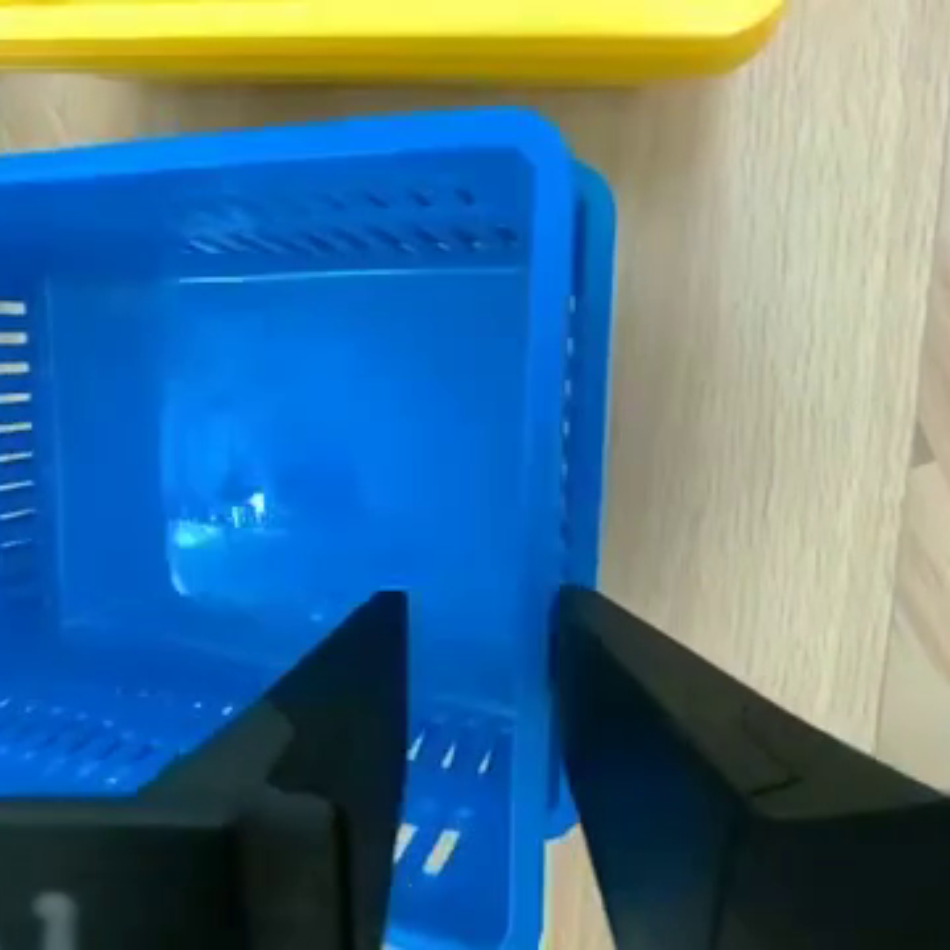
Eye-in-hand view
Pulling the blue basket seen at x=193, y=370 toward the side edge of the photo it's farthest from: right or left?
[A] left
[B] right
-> [B]
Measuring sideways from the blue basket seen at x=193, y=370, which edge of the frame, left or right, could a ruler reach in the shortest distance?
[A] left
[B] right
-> [A]
